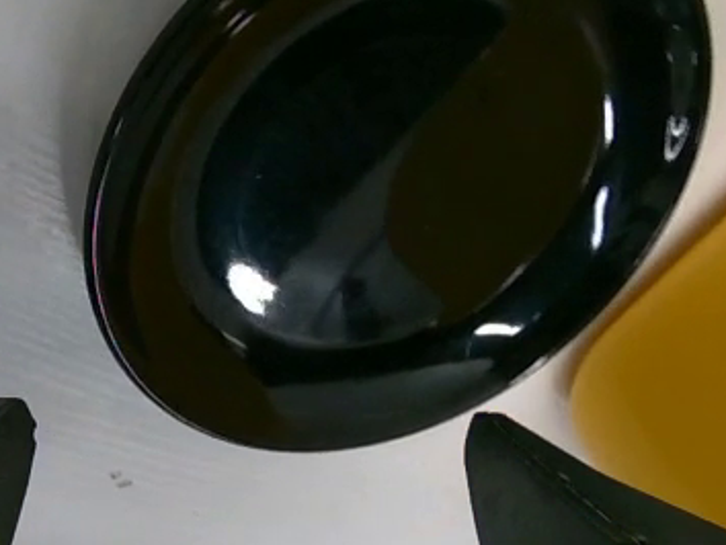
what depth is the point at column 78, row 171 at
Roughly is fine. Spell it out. sixteen centimetres
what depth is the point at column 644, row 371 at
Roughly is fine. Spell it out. twenty-four centimetres
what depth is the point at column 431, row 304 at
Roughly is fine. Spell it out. twenty-two centimetres
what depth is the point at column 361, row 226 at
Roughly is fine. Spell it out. nineteen centimetres
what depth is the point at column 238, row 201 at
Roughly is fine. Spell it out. seventeen centimetres
